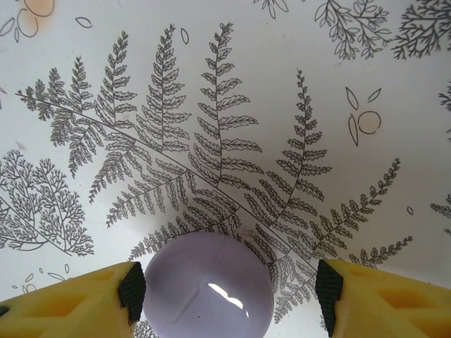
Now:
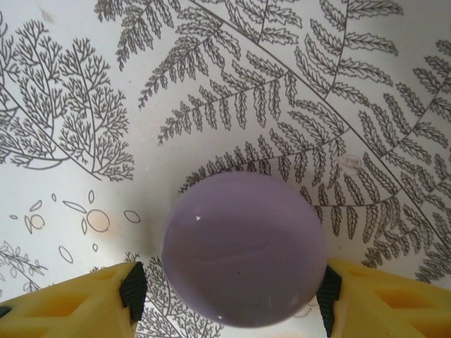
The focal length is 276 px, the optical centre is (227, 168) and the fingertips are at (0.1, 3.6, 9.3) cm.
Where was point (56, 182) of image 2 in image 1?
[41, 259]
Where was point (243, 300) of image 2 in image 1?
out of view
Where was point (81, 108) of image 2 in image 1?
[51, 205]
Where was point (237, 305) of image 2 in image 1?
out of view
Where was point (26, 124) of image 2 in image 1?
[16, 219]
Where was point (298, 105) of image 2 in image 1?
[199, 193]
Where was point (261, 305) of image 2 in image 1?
out of view
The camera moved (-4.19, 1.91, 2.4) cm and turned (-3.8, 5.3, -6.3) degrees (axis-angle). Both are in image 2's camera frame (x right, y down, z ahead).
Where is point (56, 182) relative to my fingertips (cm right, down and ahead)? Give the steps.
In image 1: (41, 259)
Lens distortion: small
With the camera's turn undone = (41, 259) rotated by (3.8, -5.3, 6.3) degrees = (-3, 222)
Disparity in x = -3 − 56 = -59 px
Pixels from centre = -3 − 227 = -230 px
Depth = (focal length × move right − pixels from centre × move ahead) ÷ disparity = (276 × (-4.19) − (-230) × 2.4) ÷ (-59) = (-1156.44 − (-552)) ÷ (-59) = -604.44 ÷ (-59) = 10.2 cm
Right of the camera = (x − centre x) × depth ÷ focal length = (56 − 227) × 10.2 ÷ 276 = -6.3 cm
Down from the camera = (y − centre y) × depth ÷ focal length = (182 − 168) × 10.2 ÷ 276 = 0.5 cm
From the fingertips = (right, down, depth) − fingertips = (-6.3, 0.5, 10.2) − (0.1, 3.6, 9.3) = (-6.4, -3.1, 0.9) cm
Between the fingers? no
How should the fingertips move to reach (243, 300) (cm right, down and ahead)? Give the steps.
In image 1: out of view, so can't triangulate
Estimated depth ≈ 7.6 cm
Right of the camera = (x − centre x) × depth ÷ focal length = (243 − 227) × 7.6 ÷ 276 = 0.4 cm
Down from the camera = (y − centre y) × depth ÷ focal length = (300 − 168) × 7.6 ÷ 276 = 3.6 cm
From the fingertips = (right, down, depth) − fingertips = (0.4, 3.6, 7.6) − (0.1, 3.6, 9.3) = (0.3, 0.0, -1.7) cm
Between the fingers? yes
